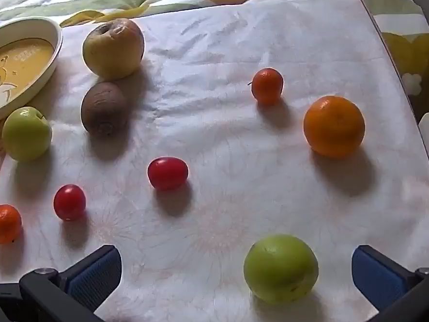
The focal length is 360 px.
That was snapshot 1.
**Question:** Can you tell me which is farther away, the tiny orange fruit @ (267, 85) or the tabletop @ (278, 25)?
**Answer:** tabletop

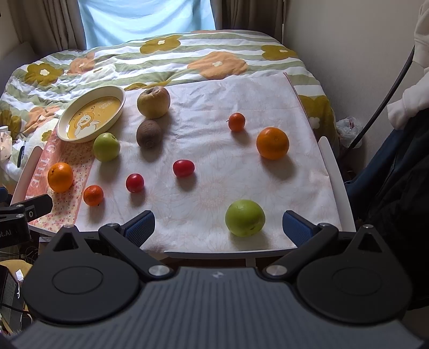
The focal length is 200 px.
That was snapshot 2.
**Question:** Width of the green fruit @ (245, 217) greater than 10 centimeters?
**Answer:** nope

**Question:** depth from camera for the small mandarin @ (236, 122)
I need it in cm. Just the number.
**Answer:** 37.7

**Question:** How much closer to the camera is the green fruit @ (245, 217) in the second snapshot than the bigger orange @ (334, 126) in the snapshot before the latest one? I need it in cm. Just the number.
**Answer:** 6.6

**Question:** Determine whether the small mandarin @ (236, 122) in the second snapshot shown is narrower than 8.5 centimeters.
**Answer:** yep

